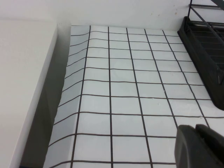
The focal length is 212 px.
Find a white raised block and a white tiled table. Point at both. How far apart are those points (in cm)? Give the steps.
White raised block: at (24, 88), depth ≈ 36.4 cm
White tiled table: at (122, 91), depth ≈ 37.9 cm
Offset across the image ≈ 16.7 cm
Depth offset = 37.9 - 36.4 = 1.5 cm
Total distance = √(offset across the image² + depth offset²) = √(16.7² + 1.5²) = 16.8 cm
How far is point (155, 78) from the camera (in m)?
0.418
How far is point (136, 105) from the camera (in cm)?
35.4
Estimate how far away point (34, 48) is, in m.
0.467
